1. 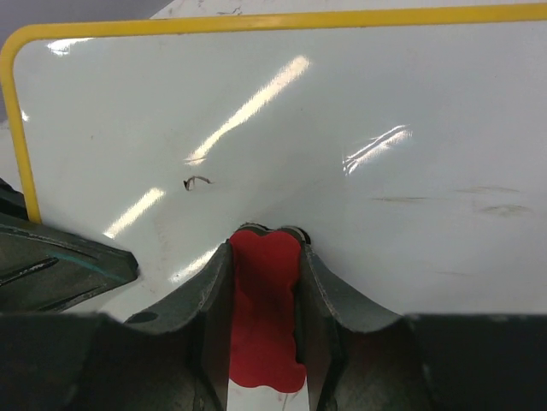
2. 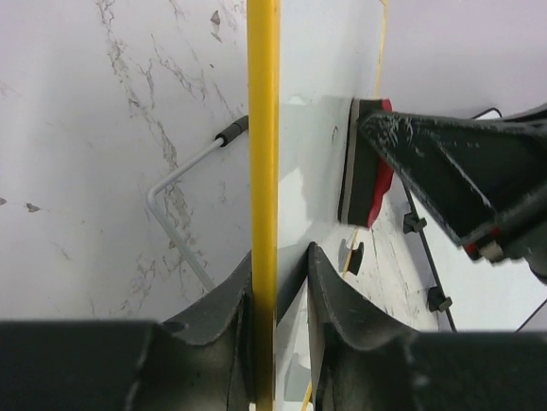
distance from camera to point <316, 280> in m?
Relative to the camera, point <316, 280> sits at a depth of 0.11m.
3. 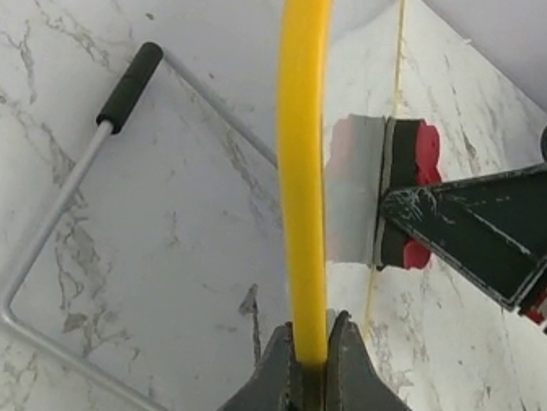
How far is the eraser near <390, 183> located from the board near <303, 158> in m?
The eraser near <390, 183> and the board near <303, 158> are 0.22m apart.
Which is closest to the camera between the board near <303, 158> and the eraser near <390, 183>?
The board near <303, 158> and the eraser near <390, 183> differ in depth, and the closer of them is the board.
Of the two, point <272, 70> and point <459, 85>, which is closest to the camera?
In the comparison between point <272, 70> and point <459, 85>, the closer to the camera is point <272, 70>.
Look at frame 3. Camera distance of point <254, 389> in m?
Along the camera's viewing axis, point <254, 389> is 0.10m out.
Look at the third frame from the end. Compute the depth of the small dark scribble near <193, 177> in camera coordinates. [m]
The scene depth at the small dark scribble near <193, 177> is 0.16m.
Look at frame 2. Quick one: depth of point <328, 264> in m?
Looking through the camera, point <328, 264> is about 0.12m away.
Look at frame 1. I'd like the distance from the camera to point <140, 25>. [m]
As far as I can tell, point <140, 25> is 0.14m from the camera.
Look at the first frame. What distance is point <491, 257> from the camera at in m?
Point <491, 257> sits 0.13m from the camera.
